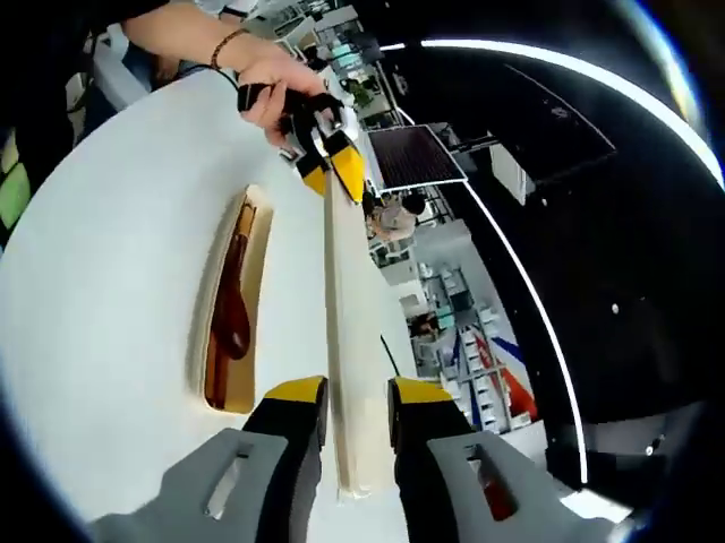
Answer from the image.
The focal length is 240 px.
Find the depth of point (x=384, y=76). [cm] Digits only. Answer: 348.2
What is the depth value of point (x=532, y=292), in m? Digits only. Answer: 2.996
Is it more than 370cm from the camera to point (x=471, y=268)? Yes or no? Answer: yes
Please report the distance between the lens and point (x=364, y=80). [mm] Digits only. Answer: 2998
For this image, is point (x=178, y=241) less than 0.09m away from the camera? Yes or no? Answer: no
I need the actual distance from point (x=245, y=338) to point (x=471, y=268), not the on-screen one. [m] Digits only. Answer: 5.432
